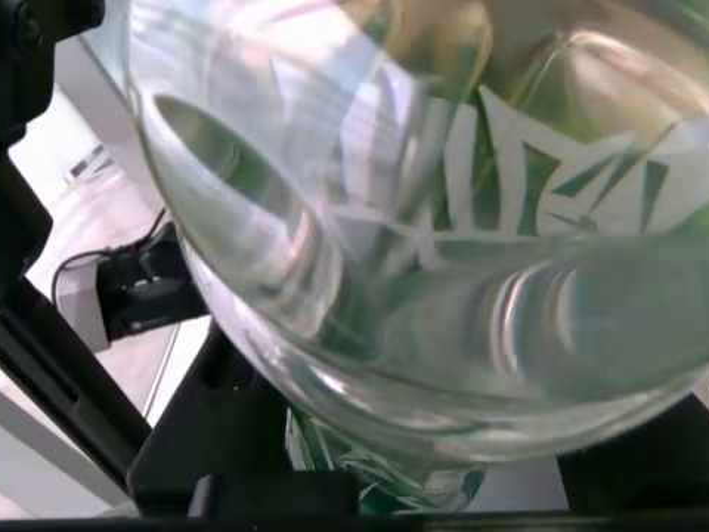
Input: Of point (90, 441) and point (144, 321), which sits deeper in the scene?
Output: point (144, 321)
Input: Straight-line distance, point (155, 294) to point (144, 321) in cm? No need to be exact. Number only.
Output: 4
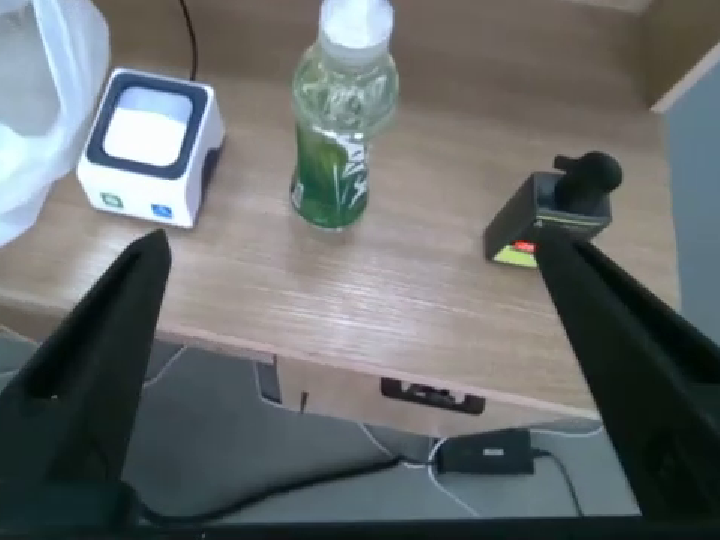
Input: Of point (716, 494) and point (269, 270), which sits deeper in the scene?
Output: point (269, 270)
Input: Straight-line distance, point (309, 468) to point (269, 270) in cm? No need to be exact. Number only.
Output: 76
